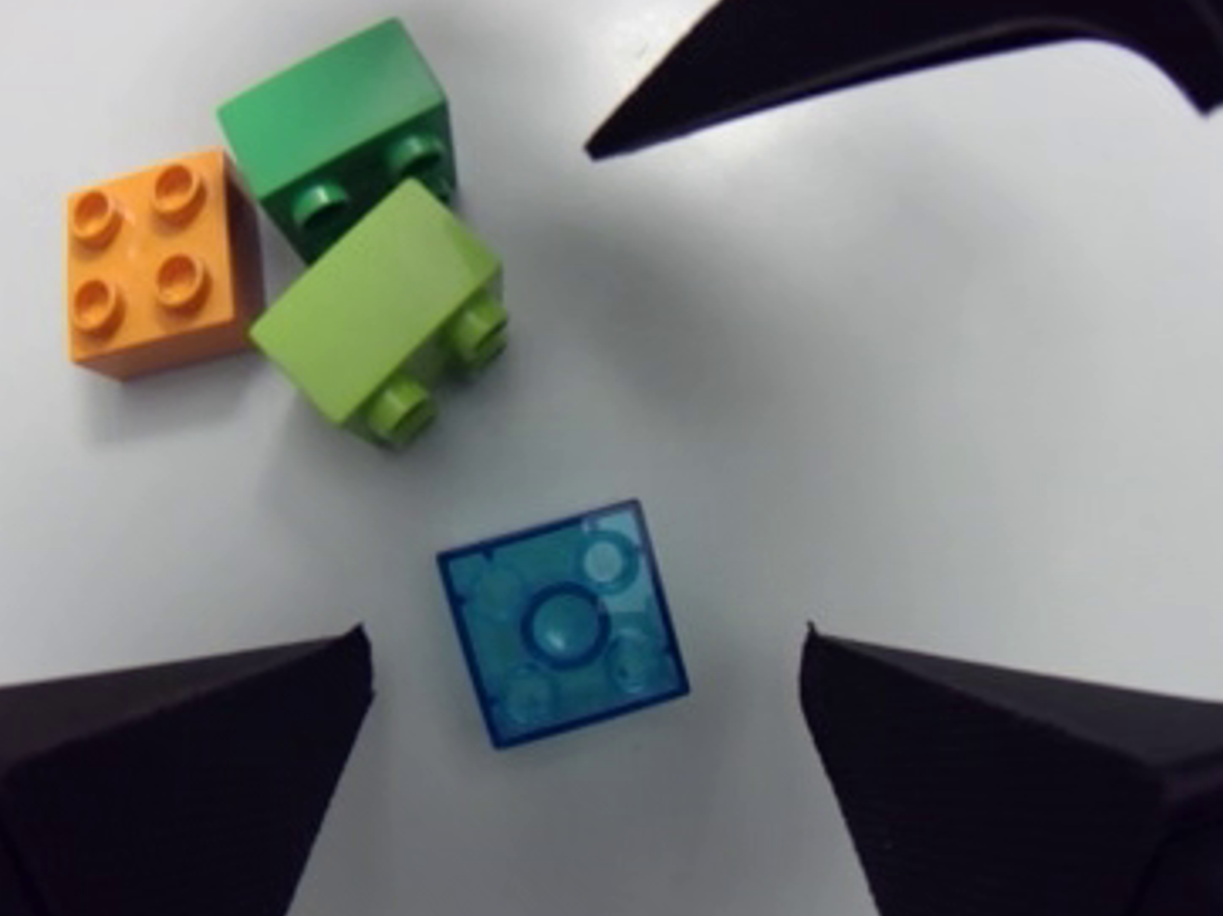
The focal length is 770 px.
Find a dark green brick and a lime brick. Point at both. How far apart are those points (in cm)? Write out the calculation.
Dark green brick: at (339, 133), depth ≈ 10.0 cm
Lime brick: at (380, 302), depth ≈ 9.9 cm
Offset in the image plane ≈ 2.7 cm
Depth offset = 10.0 − 9.9 = 0.1 cm
Total distance = √(offset in the image plane² + depth offset²) = √(2.7² + 0.1²) = 2.7 cm
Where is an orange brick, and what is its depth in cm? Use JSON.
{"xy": [157, 261], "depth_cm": 10.8}
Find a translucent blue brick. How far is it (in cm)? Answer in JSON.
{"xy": [562, 620], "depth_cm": 11.1}
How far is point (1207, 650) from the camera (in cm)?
14.4
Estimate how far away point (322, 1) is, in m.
0.13
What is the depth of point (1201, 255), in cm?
15.2
